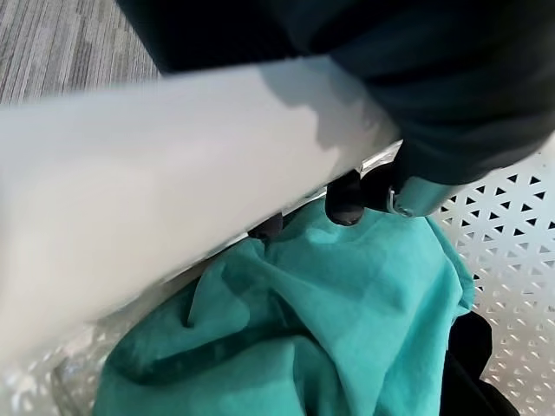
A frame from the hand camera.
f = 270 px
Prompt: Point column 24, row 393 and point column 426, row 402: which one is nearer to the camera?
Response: Point column 426, row 402

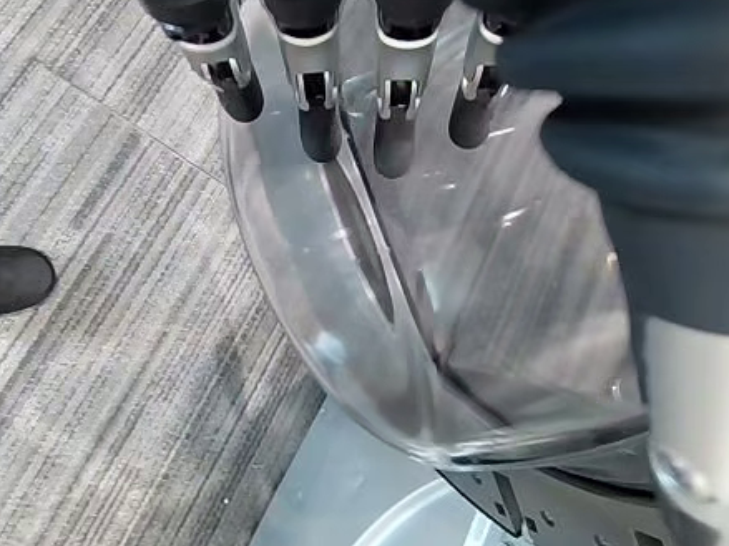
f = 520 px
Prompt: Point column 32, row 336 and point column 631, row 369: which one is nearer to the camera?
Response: Point column 631, row 369

